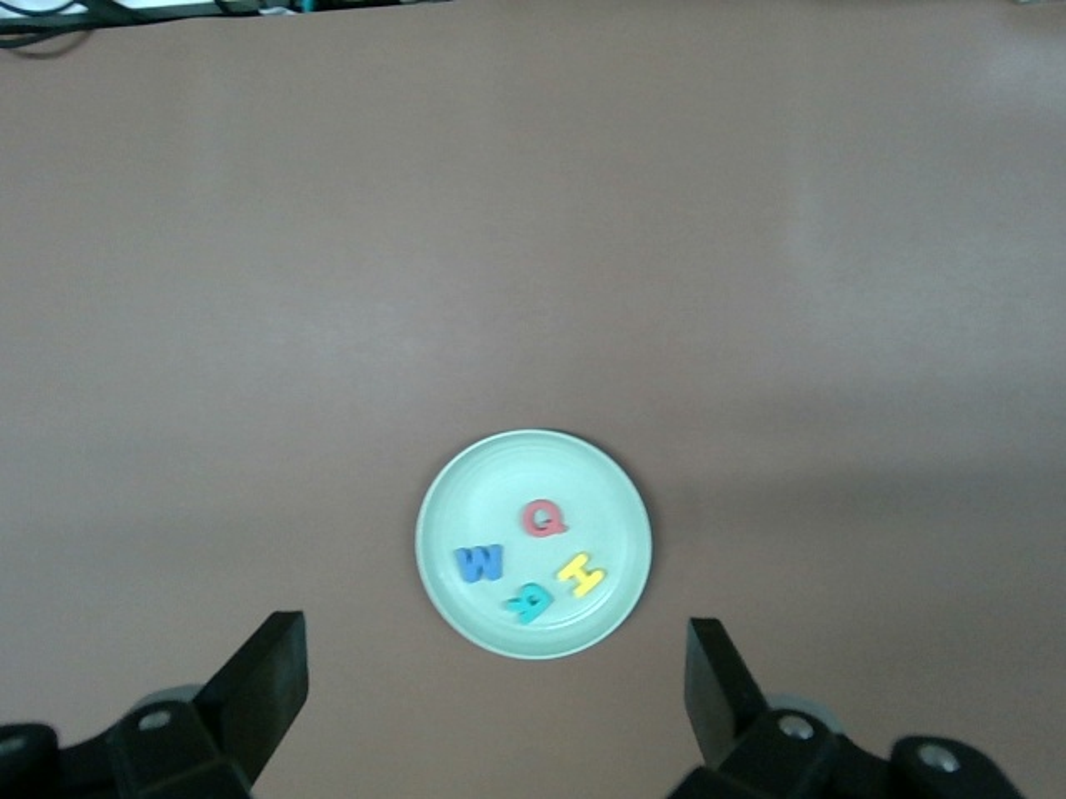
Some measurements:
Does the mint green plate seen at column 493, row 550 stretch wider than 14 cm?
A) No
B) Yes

B

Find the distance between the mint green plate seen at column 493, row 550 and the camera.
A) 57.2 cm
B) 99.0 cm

A

